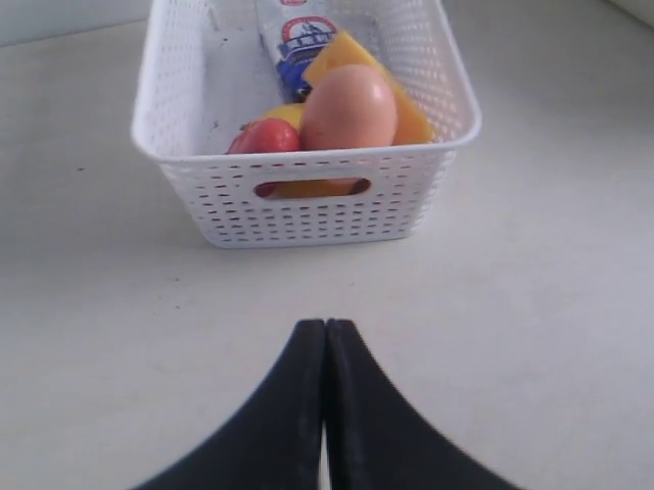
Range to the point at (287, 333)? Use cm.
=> 25.6 cm
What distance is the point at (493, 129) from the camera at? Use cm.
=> 33.4 cm
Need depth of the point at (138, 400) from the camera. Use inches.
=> 9.3 in
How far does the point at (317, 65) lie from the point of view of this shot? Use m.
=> 0.262 m
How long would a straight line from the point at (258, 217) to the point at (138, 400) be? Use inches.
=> 4.0 in
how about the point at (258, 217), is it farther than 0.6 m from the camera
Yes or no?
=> no
